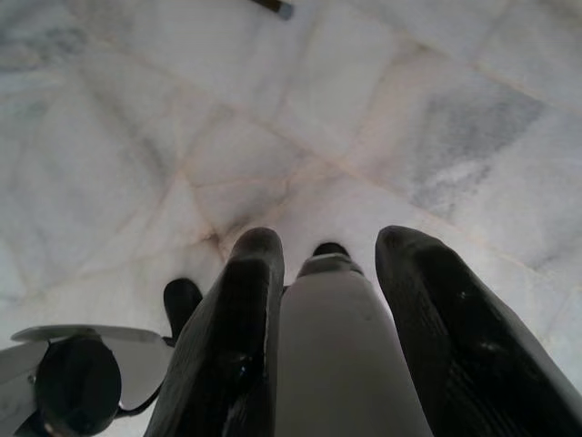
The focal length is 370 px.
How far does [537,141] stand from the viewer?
611 mm

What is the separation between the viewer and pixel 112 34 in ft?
2.374

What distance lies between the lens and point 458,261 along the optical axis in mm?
73

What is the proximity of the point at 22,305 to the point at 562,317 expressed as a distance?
97.0 cm

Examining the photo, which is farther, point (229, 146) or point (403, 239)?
point (229, 146)

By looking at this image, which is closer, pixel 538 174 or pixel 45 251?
pixel 538 174

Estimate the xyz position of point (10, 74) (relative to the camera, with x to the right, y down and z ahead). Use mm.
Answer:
(-584, -293, 757)

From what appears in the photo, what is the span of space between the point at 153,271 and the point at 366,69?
0.530 metres

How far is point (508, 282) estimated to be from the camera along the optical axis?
1.998ft

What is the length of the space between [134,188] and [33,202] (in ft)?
0.709

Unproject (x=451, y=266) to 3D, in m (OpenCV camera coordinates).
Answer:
(0.030, 0.010, 0.071)

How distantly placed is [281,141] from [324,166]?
3.50 inches

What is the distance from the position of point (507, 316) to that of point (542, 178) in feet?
2.193

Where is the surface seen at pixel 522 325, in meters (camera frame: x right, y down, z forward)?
(0.040, 0.019, 0.064)

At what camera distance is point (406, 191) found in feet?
2.068

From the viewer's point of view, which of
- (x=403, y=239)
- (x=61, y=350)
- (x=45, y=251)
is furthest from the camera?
(x=45, y=251)

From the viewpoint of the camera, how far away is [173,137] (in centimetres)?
68.5

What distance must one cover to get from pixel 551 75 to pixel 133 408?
76.2 cm

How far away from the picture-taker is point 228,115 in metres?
0.674

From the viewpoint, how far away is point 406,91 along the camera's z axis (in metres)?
0.638

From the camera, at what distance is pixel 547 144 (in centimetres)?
61.0

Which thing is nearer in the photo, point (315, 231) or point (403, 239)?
point (403, 239)

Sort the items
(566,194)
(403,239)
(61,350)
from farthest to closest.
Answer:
1. (566,194)
2. (61,350)
3. (403,239)
